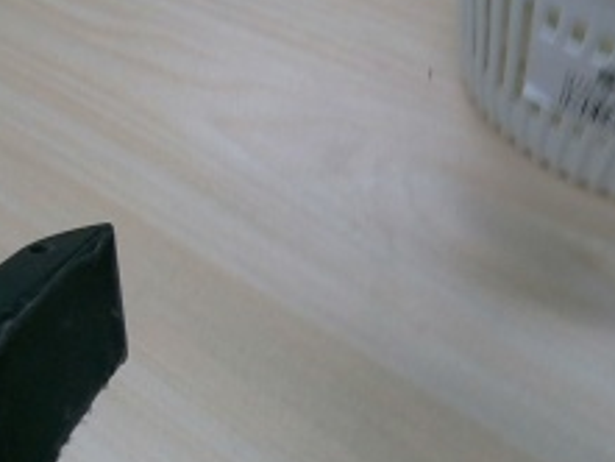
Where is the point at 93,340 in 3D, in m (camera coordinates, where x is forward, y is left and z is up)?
(0.085, 0.029, -0.015)

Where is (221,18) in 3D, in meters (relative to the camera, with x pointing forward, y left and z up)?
(0.292, 0.041, 0.103)

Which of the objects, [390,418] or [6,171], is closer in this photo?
[390,418]

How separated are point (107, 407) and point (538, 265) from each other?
0.160 metres

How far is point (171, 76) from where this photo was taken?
0.926ft

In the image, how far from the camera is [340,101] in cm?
25.7

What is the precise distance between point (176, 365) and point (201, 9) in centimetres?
17.4

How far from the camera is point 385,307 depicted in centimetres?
21.6

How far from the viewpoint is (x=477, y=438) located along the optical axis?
0.192 metres

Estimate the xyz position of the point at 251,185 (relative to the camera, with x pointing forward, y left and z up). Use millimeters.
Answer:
(248, 22, 19)

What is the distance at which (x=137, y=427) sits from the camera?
21.6cm

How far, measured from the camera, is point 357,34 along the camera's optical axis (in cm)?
27.1

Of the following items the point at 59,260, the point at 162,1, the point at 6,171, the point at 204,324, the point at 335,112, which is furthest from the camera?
the point at 162,1

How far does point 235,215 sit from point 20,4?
185 millimetres

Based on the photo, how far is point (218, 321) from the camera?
0.226m

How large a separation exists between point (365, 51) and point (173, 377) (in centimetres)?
15.7

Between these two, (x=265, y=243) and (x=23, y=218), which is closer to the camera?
(x=265, y=243)

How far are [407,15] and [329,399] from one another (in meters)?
0.172

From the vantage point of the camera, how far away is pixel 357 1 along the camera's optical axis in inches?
11.02

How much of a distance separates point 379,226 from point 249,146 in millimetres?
68

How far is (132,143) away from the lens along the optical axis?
270 mm

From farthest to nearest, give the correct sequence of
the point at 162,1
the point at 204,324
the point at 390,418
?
the point at 162,1 → the point at 204,324 → the point at 390,418

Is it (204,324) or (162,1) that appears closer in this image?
(204,324)
